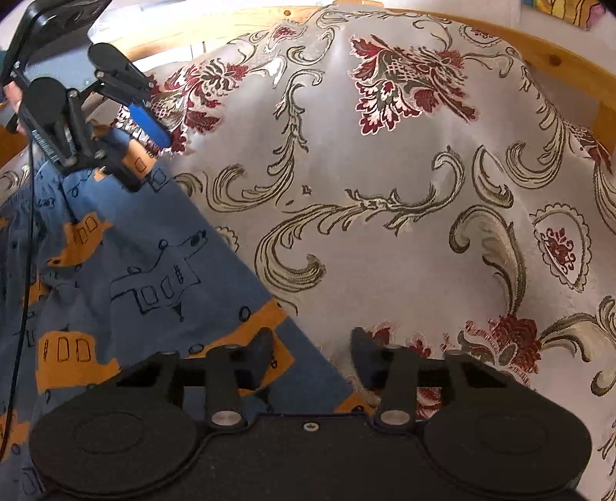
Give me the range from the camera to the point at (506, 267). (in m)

The point at (506, 267) sits about 0.150 m away.

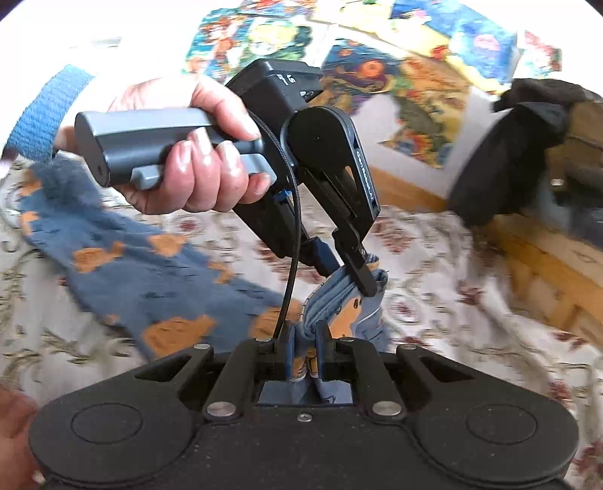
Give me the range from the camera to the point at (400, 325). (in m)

The point at (400, 325) sits about 0.381 m away.

